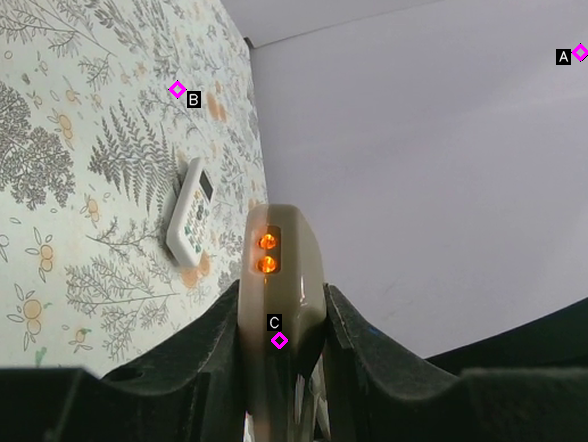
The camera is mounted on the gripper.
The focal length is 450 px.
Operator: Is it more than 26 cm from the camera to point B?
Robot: Yes
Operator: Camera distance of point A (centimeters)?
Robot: Approximately 81.2 cm
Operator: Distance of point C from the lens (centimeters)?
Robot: Approximately 10.3 cm
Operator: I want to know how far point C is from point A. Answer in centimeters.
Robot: Approximately 94.0 cm
